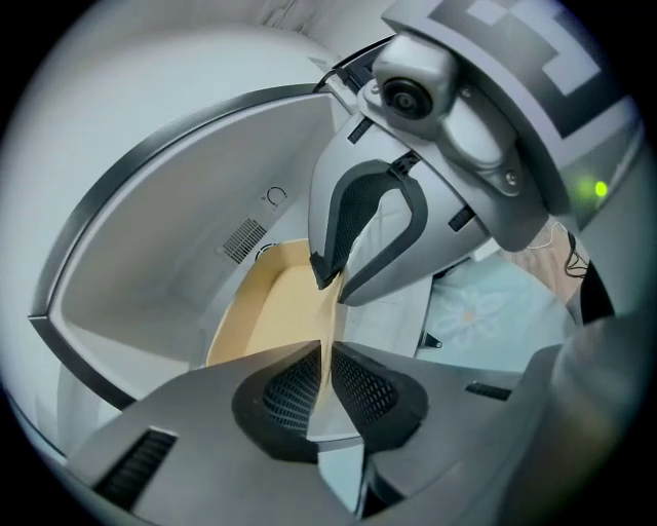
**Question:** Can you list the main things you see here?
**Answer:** Two robot grippers, a yellowish tray, a white appliance, a floral cloth, cables

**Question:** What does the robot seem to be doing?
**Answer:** Handling a tray at a white appliance

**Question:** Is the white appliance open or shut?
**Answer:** Open

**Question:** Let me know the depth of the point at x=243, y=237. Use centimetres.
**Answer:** The camera is 27.4 cm from the point at x=243, y=237.

